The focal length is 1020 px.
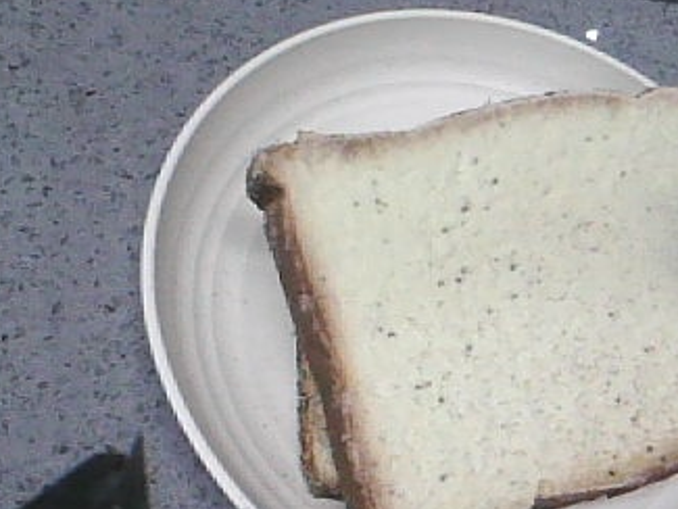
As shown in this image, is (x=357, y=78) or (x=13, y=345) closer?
(x=13, y=345)

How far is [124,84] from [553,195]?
5.47 inches

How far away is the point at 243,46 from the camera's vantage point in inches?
13.42

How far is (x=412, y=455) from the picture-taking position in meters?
0.236

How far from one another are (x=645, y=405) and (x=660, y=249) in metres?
0.044

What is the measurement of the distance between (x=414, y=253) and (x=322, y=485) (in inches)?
2.42

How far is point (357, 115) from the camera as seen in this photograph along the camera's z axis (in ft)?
1.073

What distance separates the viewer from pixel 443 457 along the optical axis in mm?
237

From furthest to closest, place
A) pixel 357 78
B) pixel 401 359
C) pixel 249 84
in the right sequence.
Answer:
1. pixel 357 78
2. pixel 249 84
3. pixel 401 359

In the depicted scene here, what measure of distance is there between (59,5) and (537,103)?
15.6 centimetres

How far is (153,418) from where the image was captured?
0.888ft

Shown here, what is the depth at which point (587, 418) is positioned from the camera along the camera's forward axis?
251 millimetres

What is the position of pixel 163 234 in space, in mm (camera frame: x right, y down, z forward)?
(-45, -5, 271)

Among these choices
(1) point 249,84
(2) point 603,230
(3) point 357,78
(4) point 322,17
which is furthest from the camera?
(4) point 322,17

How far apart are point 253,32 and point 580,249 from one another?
0.463ft

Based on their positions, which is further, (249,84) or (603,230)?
(249,84)

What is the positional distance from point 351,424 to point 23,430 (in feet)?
0.276

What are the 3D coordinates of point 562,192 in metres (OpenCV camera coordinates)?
(0.059, -0.016, 0.268)

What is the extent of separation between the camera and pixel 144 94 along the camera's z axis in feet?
1.059

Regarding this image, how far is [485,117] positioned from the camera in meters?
0.270

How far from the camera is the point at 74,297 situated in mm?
284

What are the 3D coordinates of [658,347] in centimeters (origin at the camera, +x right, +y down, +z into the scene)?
(8.4, 2.4, 26.2)
